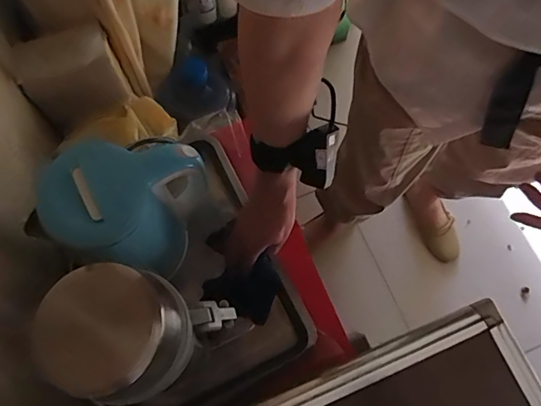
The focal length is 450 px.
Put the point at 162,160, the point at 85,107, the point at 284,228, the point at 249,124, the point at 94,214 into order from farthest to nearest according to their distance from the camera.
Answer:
1. the point at 85,107
2. the point at 249,124
3. the point at 284,228
4. the point at 162,160
5. the point at 94,214

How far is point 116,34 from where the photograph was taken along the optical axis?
84.3 centimetres

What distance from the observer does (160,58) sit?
1.068 metres

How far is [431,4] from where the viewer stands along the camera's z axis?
1.439 ft

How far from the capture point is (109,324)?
33.4cm

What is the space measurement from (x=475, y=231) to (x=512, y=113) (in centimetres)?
100.5

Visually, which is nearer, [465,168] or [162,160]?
[162,160]

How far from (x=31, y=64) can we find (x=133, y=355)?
26.57 inches

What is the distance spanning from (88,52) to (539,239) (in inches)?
53.52

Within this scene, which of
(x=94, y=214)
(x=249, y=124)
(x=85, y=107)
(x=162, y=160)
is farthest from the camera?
(x=85, y=107)

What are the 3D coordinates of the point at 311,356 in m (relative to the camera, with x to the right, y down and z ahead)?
(0.059, 0.219, 0.654)

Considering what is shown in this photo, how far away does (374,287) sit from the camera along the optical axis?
1.373 m

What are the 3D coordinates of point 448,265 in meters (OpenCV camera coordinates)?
(0.526, 0.183, 1.358)

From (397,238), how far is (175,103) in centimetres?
79.1

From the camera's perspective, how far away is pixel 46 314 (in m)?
0.316

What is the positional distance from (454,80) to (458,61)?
2.3 centimetres

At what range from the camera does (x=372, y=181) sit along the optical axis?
0.777 metres

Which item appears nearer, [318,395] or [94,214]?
[94,214]

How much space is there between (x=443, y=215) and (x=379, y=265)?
0.241m

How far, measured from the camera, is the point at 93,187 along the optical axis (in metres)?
0.475

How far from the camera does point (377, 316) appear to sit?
52.19 inches

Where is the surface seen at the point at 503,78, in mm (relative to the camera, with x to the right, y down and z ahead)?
(218, -117, 425)

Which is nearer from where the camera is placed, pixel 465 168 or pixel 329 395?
pixel 329 395
